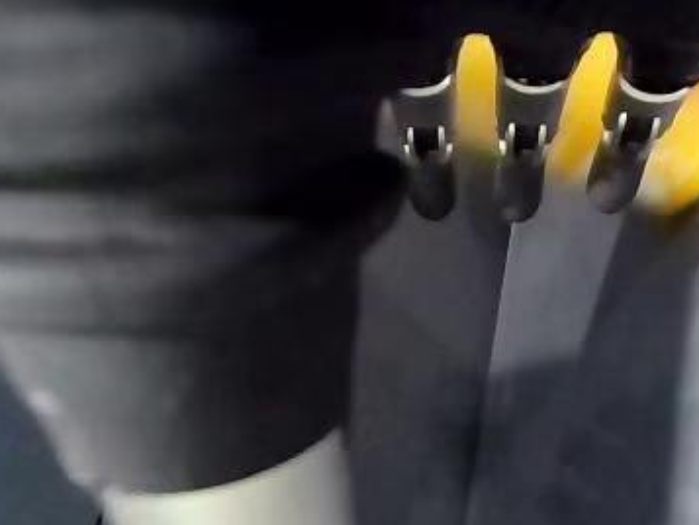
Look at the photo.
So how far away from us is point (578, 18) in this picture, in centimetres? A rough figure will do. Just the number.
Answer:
8
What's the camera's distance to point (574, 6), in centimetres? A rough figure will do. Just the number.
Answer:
7
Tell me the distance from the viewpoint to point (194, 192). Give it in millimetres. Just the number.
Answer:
55
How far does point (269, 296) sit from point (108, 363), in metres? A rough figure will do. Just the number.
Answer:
0.02
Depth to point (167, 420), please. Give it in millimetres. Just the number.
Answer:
66
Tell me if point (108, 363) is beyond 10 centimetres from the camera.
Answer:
no
